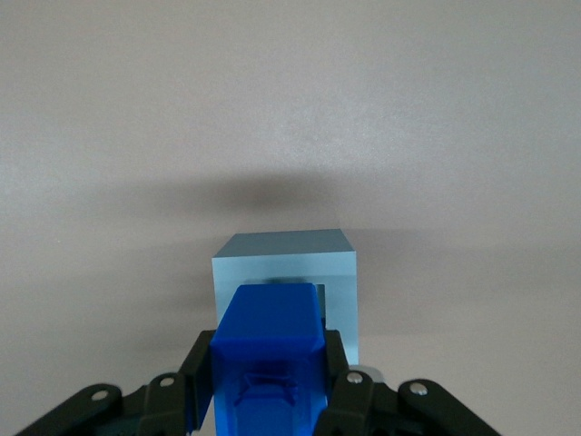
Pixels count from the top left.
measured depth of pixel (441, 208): 29 cm.
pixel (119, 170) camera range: 29 cm.
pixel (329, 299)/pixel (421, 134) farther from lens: Pixel (421, 134).
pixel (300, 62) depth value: 27 cm.
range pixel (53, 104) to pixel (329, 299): 27 cm.
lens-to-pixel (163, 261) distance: 29 cm.
